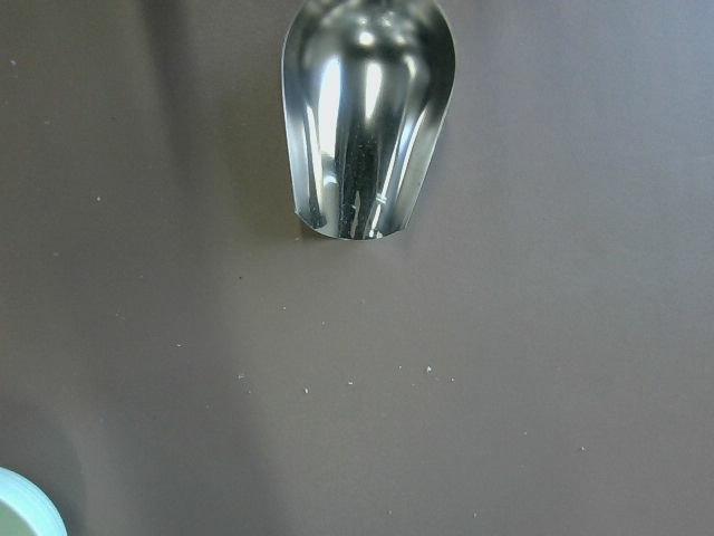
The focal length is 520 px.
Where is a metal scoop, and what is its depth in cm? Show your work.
Location: (368, 117)
Opposite edges: (283, 120), (443, 120)
Apparent span = 443 - 283 = 160 px
True span ≈ 9.6 cm
Depth = focal length · true span / apparent span = 520 · 9.6 / 160 = 31.2 cm
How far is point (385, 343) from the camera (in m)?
0.341
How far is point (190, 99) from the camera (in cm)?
31.8
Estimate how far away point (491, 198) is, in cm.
34.1
